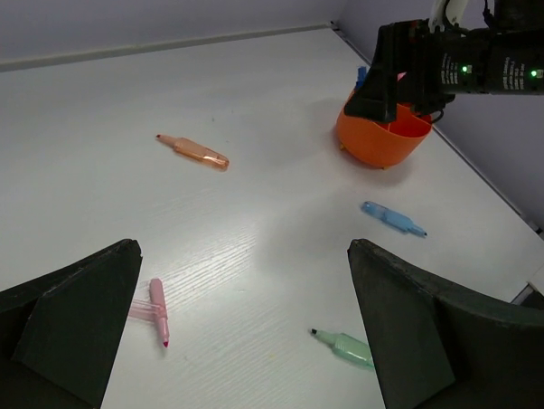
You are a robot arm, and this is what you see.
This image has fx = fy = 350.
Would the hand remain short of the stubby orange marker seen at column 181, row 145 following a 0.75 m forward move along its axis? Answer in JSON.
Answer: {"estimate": false}
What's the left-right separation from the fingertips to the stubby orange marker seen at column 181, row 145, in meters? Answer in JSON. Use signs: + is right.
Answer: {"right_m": -0.108}
